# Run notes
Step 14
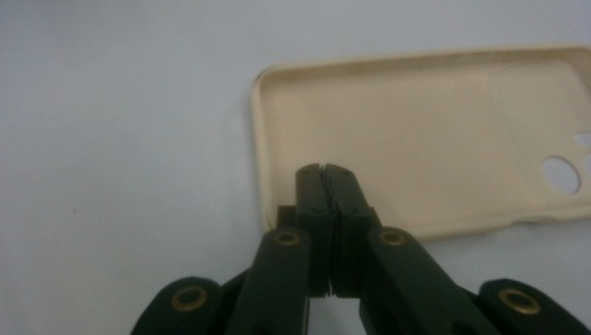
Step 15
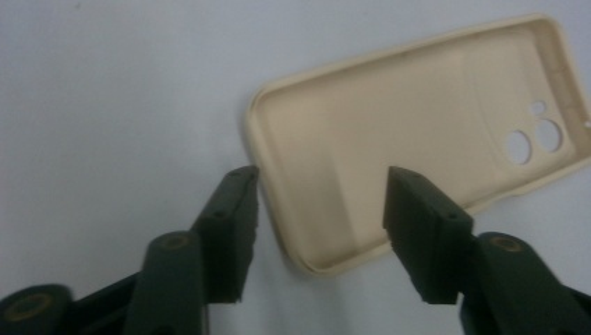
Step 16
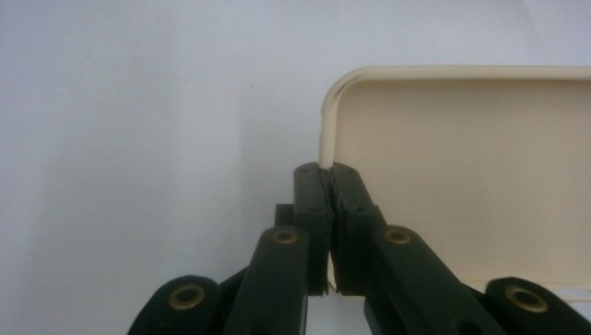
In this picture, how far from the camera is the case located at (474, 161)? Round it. approximately 13 centimetres
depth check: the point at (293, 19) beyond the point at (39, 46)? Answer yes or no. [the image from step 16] yes
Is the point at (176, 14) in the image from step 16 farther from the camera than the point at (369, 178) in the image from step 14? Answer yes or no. yes
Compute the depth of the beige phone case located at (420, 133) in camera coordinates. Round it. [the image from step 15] approximately 15 centimetres
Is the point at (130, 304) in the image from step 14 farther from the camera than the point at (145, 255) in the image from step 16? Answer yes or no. no
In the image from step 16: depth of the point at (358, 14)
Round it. approximately 21 centimetres
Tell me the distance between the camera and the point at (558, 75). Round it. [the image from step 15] approximately 16 centimetres
